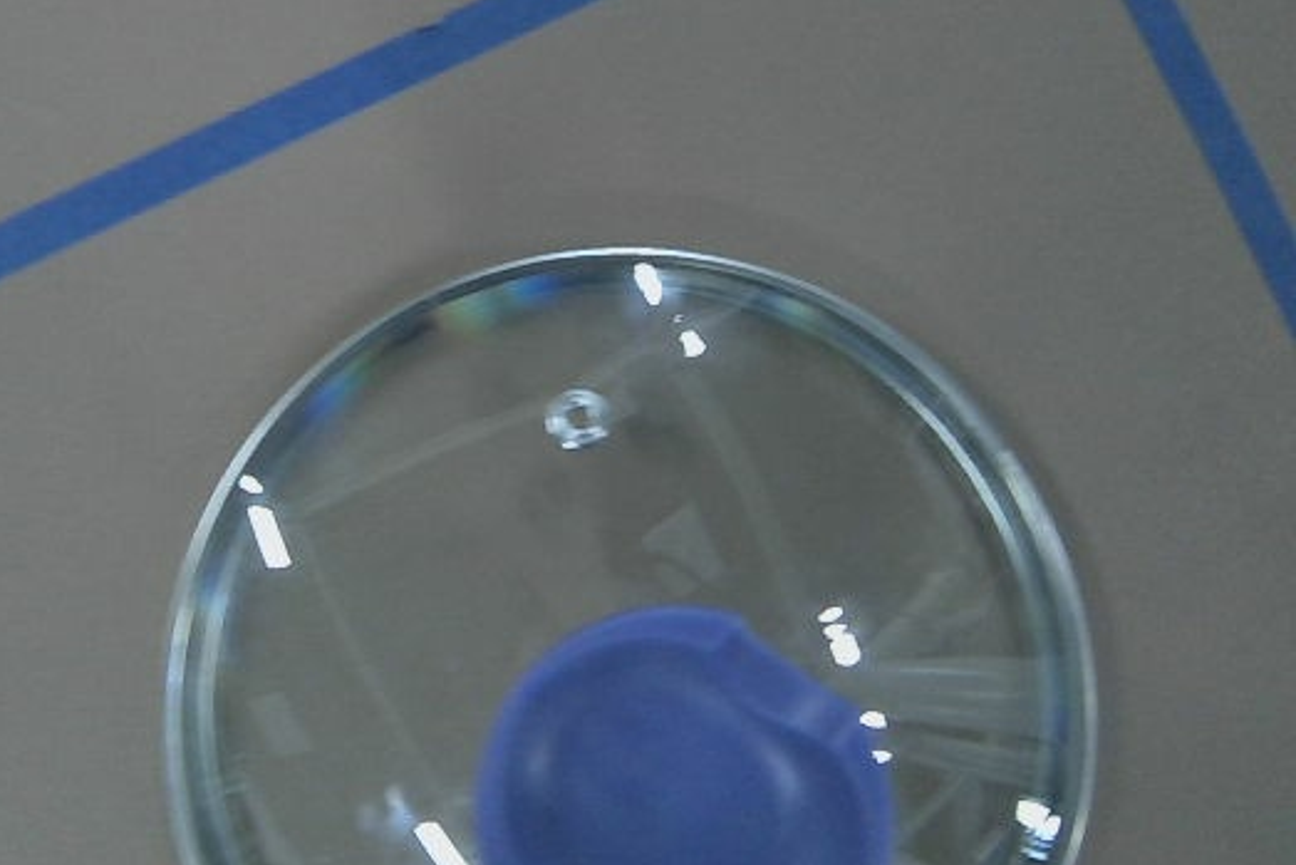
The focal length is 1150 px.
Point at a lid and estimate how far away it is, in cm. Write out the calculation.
Pixel: (628, 561)
Opposite edges: (187, 560), (1064, 560)
Span in the image = 1064 − 187 = 877 px
Real span ≈ 17.3 cm
Depth = focal length × real span / span in the image = 1150 × 17.3 / 877 = 22.7 cm
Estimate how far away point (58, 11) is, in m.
0.23
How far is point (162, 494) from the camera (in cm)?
22.3
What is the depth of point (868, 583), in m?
0.23
